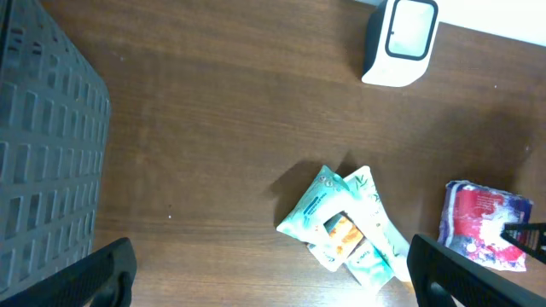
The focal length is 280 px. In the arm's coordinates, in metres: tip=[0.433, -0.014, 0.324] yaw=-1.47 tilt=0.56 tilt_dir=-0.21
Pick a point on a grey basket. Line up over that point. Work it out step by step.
Grey basket: pixel (54, 92)
Spot straight below the gripper: (231, 192)
Gap right in the image ≈ -0.152 m
Gap up in the image ≈ 0.092 m
Image right, in the arm's axes = (cos(yaw), sin(yaw)) = (cos(-1.47), sin(-1.47)) = (0.101, -0.995)
Image up, in the arm's axes = (-sin(yaw), cos(yaw)) = (0.995, 0.101)
Move = gap right × image right + gap up × image up = -0.152 × (0.101, -0.995) + 0.092 × (0.995, 0.101) = (0.076, 0.161) m
New position = tip + move = (0.433, -0.014) + (0.076, 0.161) = (0.509, 0.147) m
Distance to move = √(0.076² + 0.161²) = 0.178 m
Lined up before the move (within 0.02 m)? 0.178 ≥ 0.02, so no
